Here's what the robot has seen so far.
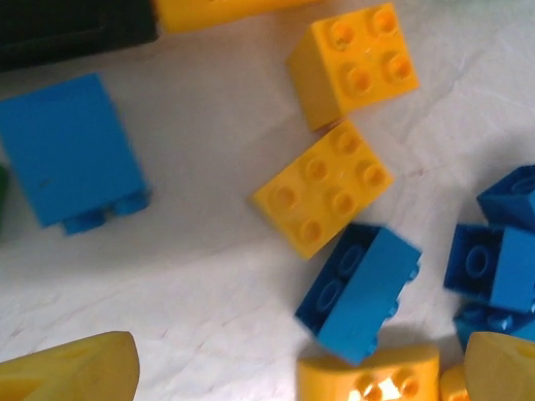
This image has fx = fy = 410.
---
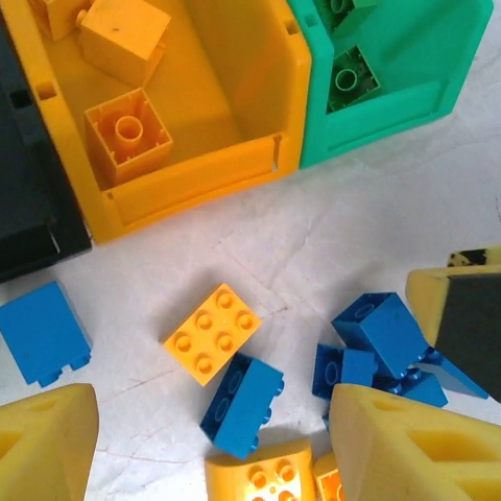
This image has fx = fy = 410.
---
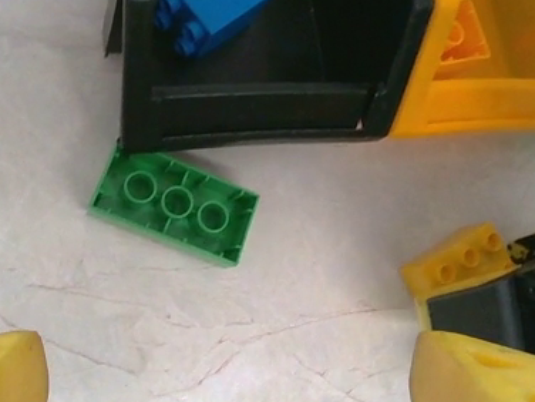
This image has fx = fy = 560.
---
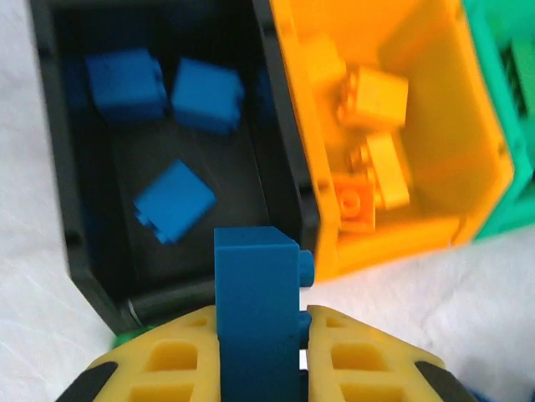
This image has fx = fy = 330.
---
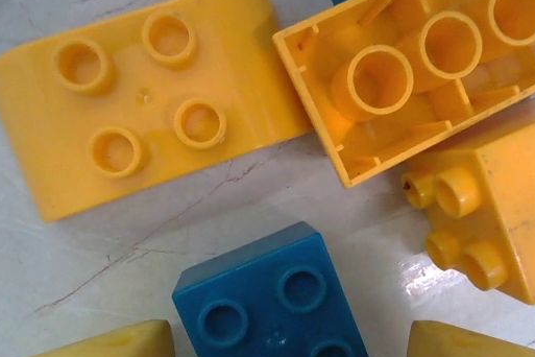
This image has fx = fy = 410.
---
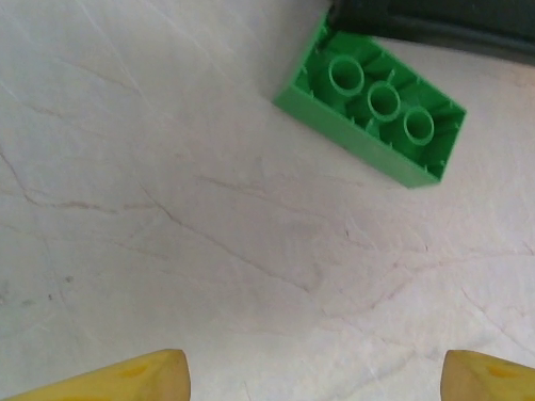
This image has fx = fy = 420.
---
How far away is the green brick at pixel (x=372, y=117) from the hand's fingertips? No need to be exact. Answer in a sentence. Distance is 87 millimetres.
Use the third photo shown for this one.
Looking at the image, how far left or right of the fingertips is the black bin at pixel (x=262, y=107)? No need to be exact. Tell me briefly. About 15 millimetres right, I think.
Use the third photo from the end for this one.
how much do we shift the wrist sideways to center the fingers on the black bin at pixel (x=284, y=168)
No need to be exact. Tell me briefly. Should be 11 millimetres right.
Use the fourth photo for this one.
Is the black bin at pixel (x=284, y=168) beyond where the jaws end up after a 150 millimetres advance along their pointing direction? no
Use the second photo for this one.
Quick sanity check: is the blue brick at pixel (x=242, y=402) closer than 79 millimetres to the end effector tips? no
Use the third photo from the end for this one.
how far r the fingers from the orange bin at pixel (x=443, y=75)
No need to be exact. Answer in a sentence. Distance is 206 millimetres.
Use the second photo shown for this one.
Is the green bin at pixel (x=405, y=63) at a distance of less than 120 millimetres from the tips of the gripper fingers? no
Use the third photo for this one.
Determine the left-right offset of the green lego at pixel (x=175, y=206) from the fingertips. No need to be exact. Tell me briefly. 21 millimetres left.
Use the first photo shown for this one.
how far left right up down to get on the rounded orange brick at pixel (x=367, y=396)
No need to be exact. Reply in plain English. 26 millimetres right and 64 millimetres down in the end effector's frame.
